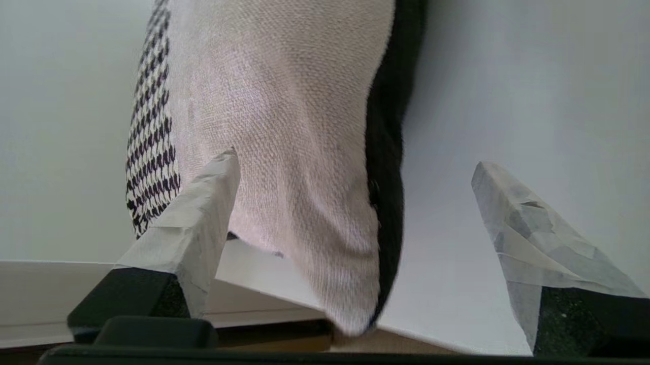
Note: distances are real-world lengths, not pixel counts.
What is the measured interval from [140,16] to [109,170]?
263mm

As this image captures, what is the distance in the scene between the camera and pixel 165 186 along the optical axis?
0.282 metres

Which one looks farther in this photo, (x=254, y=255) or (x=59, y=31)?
(x=59, y=31)

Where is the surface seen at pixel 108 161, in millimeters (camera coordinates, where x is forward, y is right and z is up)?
(511, -342, 35)

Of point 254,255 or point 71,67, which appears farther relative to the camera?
point 71,67

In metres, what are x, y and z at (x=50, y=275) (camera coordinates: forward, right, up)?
(0.467, -0.398, -0.132)

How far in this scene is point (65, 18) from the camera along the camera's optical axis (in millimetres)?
480

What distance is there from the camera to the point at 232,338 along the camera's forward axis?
785 millimetres

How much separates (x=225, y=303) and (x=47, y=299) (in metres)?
0.271

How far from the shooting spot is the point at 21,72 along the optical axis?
0.447m

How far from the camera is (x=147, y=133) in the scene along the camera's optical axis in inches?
11.93

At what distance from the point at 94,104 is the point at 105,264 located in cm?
24.9

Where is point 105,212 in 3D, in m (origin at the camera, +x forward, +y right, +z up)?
(0.505, -0.343, -0.044)

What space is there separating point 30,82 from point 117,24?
15.4cm

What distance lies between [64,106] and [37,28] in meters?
0.111

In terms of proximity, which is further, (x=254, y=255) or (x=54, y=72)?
(x=54, y=72)

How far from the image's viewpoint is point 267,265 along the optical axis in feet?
1.052

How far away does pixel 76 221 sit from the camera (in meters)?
0.482

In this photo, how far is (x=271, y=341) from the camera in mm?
835

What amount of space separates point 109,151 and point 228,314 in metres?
0.359

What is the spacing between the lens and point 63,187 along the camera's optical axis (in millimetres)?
473
